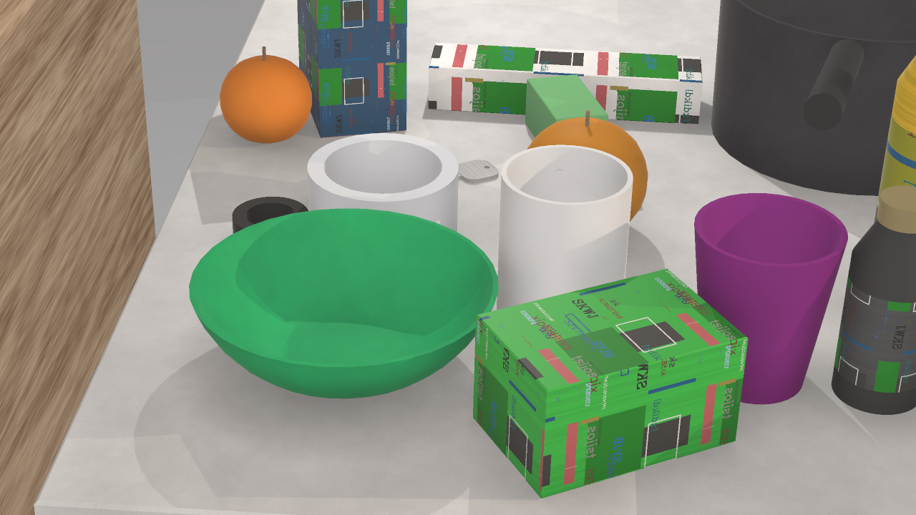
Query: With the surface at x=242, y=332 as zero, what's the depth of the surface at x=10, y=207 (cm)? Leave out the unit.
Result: 70.6
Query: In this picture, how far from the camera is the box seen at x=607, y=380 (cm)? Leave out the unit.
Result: 84.7
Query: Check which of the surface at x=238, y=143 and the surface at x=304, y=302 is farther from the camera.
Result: surface at x=238, y=143
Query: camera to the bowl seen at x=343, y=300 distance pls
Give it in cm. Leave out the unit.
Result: 101.7
